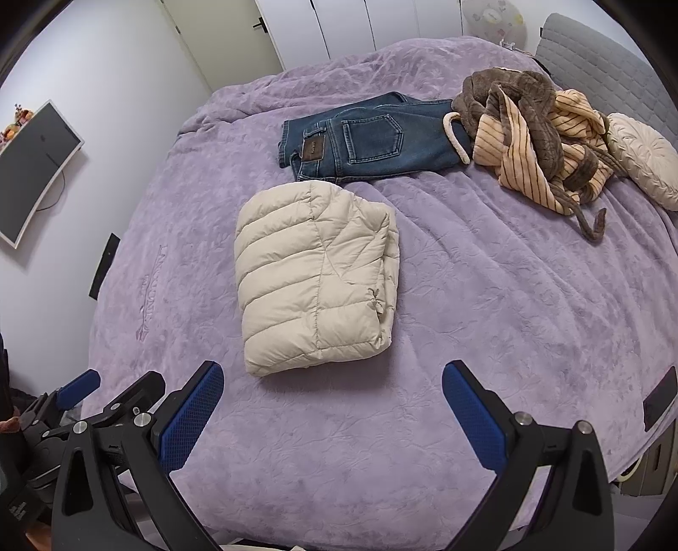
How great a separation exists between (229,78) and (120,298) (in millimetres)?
2467

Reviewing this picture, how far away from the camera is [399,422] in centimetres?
29.8

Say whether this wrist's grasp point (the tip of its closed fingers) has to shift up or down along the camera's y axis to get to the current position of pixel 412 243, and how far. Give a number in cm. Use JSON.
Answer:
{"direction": "up", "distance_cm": 10.6}

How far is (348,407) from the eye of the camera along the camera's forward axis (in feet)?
1.060

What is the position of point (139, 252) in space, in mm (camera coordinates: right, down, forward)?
(-531, -92, 566)

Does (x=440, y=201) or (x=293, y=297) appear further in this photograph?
(x=440, y=201)

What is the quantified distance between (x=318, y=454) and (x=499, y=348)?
28.7 cm

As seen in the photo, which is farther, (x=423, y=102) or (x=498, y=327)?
(x=423, y=102)

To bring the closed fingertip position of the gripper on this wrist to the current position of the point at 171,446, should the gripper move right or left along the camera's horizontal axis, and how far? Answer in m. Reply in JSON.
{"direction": "left", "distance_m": 0.052}

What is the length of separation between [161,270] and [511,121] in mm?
802

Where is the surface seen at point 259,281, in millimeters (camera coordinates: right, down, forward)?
(-95, -6, 332)

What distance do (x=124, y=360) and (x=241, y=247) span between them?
40.7 centimetres

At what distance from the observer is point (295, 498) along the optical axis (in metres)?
0.266

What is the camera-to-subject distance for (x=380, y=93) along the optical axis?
25.30 inches

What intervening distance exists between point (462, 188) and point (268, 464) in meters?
0.578

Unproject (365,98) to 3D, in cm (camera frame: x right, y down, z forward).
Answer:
(10.4, -58.8, 65.7)

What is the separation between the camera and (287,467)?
293 mm

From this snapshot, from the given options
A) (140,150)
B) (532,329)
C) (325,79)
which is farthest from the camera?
(140,150)

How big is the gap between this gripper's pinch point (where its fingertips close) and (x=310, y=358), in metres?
0.165

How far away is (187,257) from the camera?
1.633 ft

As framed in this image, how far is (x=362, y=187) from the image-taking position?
483 millimetres

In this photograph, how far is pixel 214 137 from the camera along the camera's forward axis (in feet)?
2.432

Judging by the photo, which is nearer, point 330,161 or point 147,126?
point 330,161

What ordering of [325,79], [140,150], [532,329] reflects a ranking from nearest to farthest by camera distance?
[532,329] → [325,79] → [140,150]

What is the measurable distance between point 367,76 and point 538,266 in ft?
2.572

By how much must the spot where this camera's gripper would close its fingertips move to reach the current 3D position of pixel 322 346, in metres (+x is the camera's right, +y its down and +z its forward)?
(-0.012, 0.030, 0.150)

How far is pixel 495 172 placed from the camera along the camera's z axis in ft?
1.378
